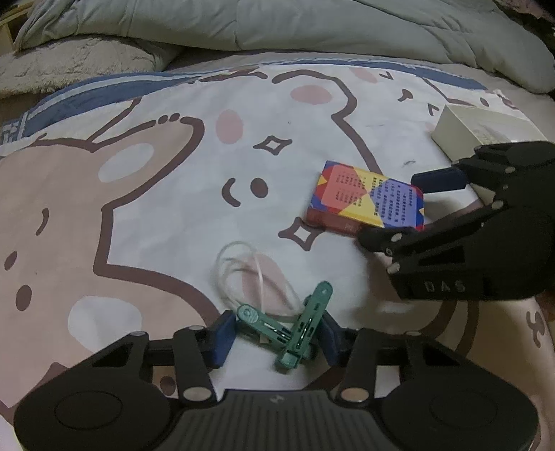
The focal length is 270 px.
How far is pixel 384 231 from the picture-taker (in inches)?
6.61

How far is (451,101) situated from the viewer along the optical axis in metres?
0.339

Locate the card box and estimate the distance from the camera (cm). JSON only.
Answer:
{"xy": [366, 200], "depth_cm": 19.5}

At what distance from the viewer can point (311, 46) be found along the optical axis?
1.472 ft

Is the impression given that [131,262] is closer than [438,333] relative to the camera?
No

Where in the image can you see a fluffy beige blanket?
[62,65]

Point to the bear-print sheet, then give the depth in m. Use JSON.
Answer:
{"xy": [151, 207], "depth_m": 0.213}

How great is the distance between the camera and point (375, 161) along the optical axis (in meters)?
0.243

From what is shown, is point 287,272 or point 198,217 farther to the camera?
point 198,217

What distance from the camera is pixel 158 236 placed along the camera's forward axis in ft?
0.647

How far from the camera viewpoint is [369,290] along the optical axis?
0.171 m

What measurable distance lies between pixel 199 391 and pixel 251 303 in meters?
0.109

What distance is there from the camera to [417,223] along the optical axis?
184 mm

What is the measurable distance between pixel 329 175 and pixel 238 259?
0.317 feet

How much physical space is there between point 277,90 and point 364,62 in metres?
0.214

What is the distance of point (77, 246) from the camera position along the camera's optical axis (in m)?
0.184

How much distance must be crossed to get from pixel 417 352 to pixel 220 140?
24.4cm

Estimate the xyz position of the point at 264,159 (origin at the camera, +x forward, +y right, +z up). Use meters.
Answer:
(0.242, -0.012, 0.061)

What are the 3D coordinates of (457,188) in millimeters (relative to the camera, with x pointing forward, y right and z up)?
(176, 142, 33)

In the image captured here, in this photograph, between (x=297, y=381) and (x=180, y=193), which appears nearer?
(x=297, y=381)

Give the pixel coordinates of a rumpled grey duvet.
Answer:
(312,21)

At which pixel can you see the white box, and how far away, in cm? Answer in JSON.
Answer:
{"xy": [466, 136], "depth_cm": 22.3}
